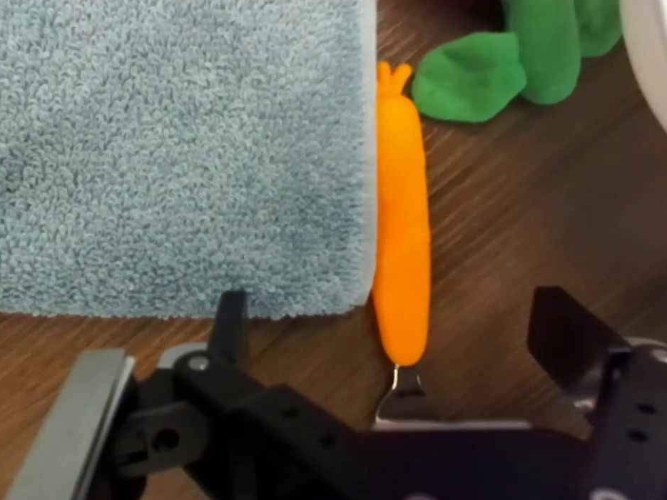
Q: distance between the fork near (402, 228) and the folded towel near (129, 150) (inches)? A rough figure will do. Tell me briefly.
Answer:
Estimated: 4 in.
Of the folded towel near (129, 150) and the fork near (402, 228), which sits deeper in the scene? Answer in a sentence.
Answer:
The fork is further.
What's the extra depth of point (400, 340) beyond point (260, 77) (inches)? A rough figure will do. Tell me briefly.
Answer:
About 1 in further away.
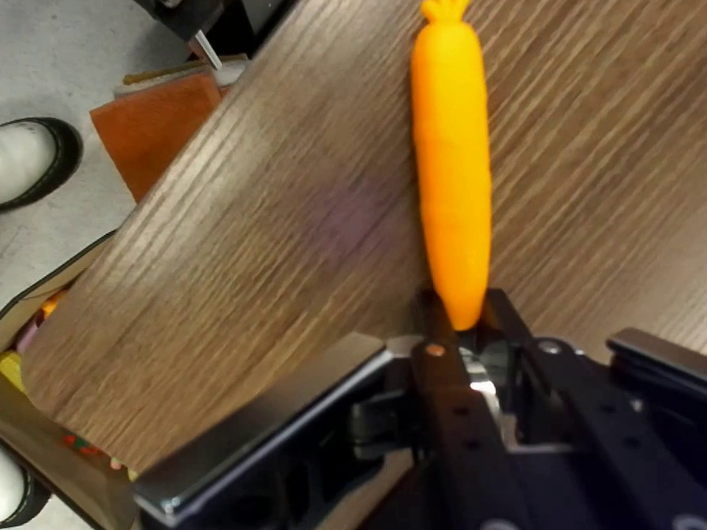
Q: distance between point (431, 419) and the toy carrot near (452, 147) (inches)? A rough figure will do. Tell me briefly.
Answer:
Estimated: 3 in.
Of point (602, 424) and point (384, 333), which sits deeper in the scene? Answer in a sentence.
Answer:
Point (384, 333) is further.
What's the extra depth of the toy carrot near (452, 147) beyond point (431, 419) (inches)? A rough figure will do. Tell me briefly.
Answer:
About 2 in further away.
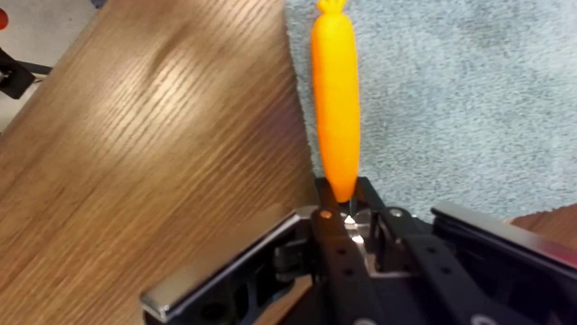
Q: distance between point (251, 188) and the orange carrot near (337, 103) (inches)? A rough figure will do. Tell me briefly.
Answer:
Estimated: 3 in.
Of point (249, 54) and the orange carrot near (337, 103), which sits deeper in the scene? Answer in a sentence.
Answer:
Point (249, 54) is further.
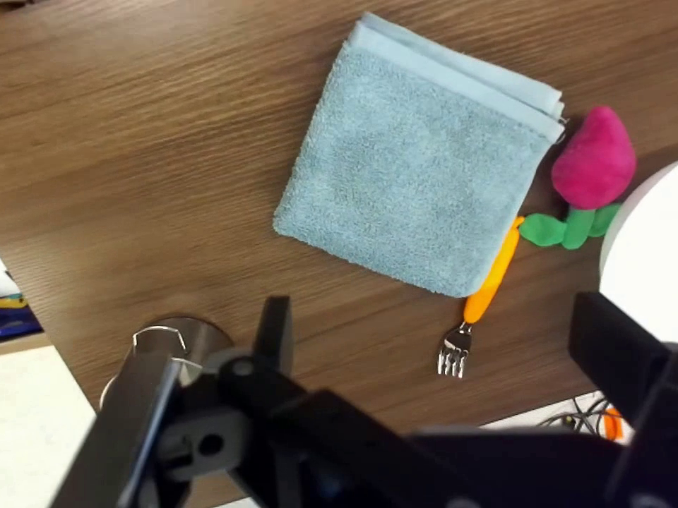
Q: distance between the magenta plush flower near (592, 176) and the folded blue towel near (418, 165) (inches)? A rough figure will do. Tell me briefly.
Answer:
Estimated: 5 in.
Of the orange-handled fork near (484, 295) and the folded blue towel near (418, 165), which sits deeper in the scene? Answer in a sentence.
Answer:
The orange-handled fork is further.
